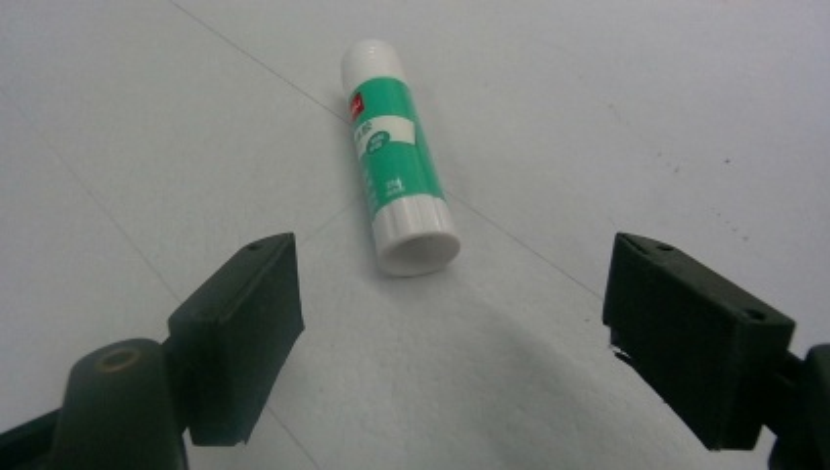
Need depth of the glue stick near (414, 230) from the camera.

I'd estimate 0.124 meters.

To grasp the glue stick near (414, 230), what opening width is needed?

It's about 0.023 meters across.

